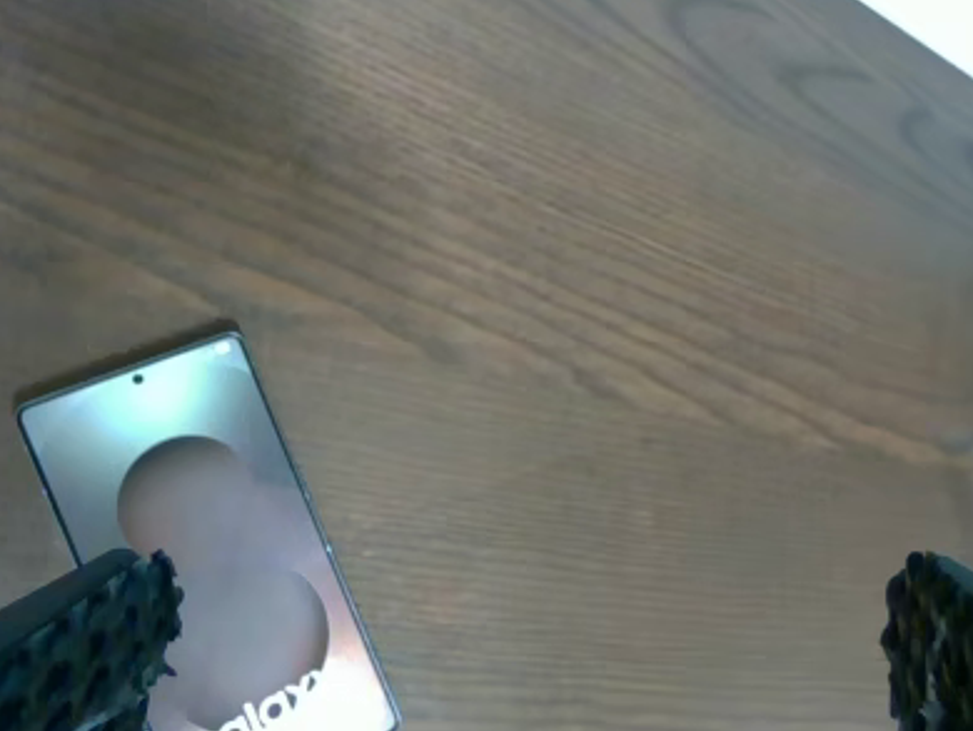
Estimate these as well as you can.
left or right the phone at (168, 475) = left
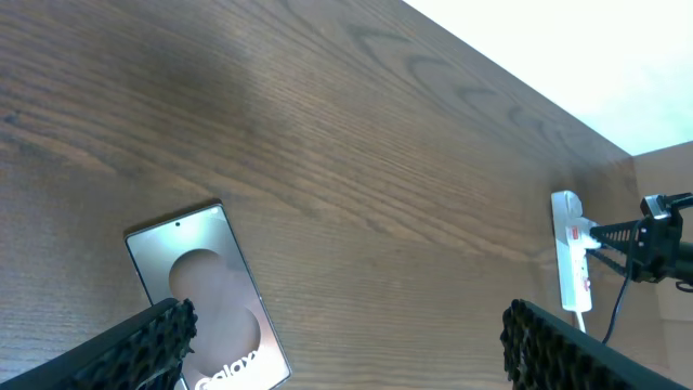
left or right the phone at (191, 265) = left
